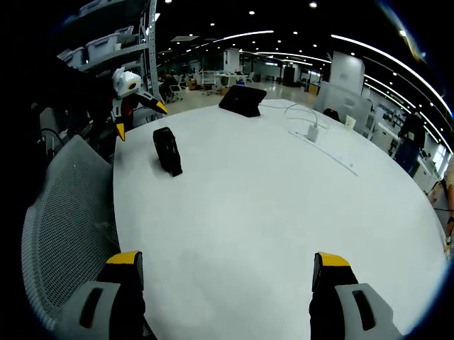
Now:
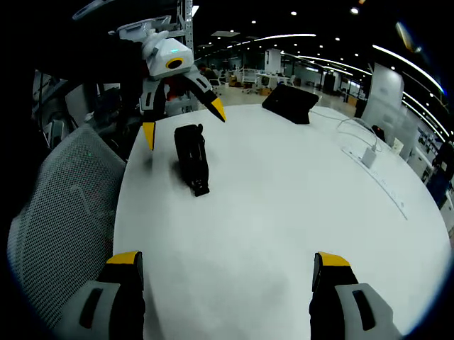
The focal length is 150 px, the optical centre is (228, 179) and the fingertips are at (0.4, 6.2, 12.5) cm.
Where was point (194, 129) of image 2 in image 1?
[167, 130]
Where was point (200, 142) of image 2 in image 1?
[172, 138]
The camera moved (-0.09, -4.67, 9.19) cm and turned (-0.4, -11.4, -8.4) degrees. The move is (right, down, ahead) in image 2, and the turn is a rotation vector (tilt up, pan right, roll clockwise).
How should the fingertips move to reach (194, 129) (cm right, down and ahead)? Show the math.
In image 1: (167, 130)
Lens distortion: too large to triangulate
Depth by eye ≈ 23.6 cm
Right of the camera ≈ -5.8 cm
Down from the camera ≈ -8.3 cm
Offset = (right, down, depth) - fingertips = (-5.8, -8.3, 23.6) - (0.4, 6.2, 12.5) = (-6.2, -14.5, 11.1) cm
Is that point where the fingertips would close? no
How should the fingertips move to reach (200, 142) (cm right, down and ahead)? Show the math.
In image 1: (172, 138)
Lens distortion: too large to triangulate
Depth by eye ≈ 23.5 cm
Right of the camera ≈ -4.6 cm
Down from the camera ≈ -6.1 cm
Offset = (right, down, depth) - fingertips = (-4.6, -6.1, 23.5) - (0.4, 6.2, 12.5) = (-5.0, -12.3, 11.0) cm
Is that point where the fingertips would close? no
